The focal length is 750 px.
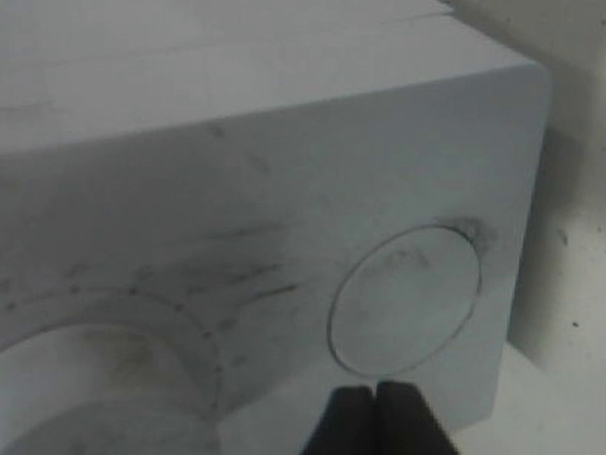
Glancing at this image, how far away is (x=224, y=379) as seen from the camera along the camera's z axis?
132 mm

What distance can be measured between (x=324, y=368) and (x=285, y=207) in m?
0.038

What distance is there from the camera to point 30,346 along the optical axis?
0.356 ft

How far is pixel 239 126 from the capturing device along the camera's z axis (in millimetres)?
110

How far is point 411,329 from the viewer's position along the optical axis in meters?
0.147

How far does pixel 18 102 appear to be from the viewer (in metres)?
0.108

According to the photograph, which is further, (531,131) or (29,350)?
(531,131)

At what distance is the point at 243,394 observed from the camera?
0.444 feet

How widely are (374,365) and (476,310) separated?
0.025m

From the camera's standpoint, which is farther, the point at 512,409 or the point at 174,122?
the point at 512,409

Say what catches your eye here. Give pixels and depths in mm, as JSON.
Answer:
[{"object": "round button", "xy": [402, 298], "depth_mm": 141}]

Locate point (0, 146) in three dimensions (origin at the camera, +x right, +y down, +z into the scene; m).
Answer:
(-0.037, -0.010, 0.098)

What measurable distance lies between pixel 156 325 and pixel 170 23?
5.6 cm

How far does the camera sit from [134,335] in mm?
115

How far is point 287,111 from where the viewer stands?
11.2 cm

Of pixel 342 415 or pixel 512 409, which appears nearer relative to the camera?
pixel 342 415

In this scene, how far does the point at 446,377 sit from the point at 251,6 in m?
0.087

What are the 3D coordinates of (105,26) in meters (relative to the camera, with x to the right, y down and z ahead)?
(-0.035, -0.035, 0.138)
